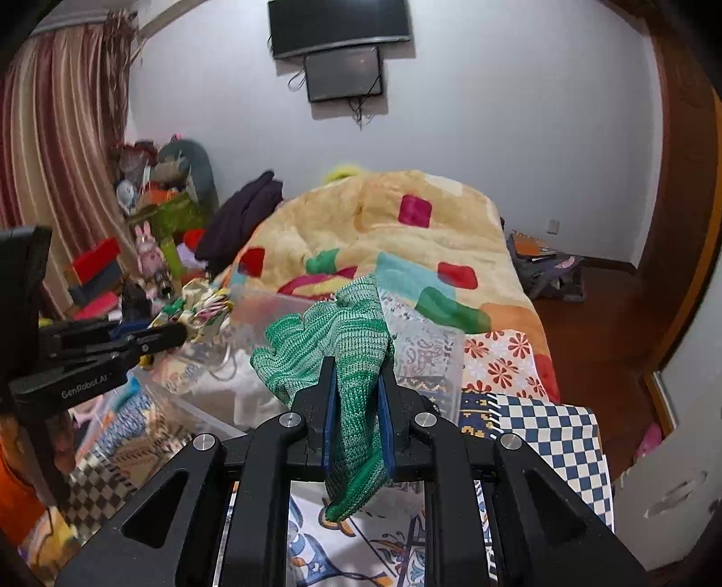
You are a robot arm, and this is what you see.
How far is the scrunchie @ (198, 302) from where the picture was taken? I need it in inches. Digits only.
7.6

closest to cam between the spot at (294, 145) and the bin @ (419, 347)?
bin @ (419, 347)

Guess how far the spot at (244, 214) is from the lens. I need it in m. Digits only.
0.831

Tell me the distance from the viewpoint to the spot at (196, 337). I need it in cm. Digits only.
18.1

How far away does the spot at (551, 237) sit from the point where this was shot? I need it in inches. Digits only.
54.9

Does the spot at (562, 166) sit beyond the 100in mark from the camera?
No

